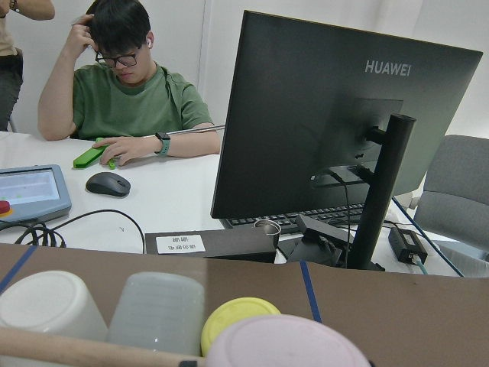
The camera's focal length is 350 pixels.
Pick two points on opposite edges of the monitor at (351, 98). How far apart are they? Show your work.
True size ≈ 31.4 cm
Opposite edges: (334, 205), (363, 30)
Size in pixels = √((363 − 334)² + (205 − 30)²) = 177 px
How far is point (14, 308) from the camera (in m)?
0.219
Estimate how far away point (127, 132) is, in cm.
122.4
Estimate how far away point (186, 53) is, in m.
2.185
